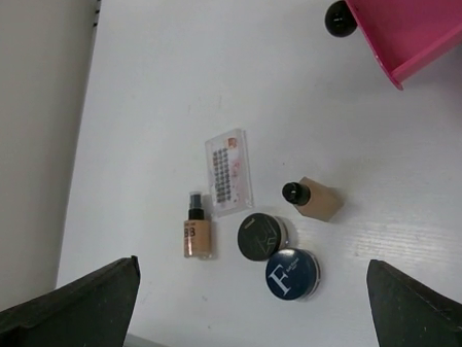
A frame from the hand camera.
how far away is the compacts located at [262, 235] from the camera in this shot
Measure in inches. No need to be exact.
20 inches
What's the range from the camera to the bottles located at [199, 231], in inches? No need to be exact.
22 inches
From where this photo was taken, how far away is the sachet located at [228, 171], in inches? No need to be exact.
23 inches
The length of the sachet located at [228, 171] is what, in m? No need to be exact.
0.12 meters
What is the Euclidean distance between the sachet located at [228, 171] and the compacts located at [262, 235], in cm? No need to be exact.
13 centimeters
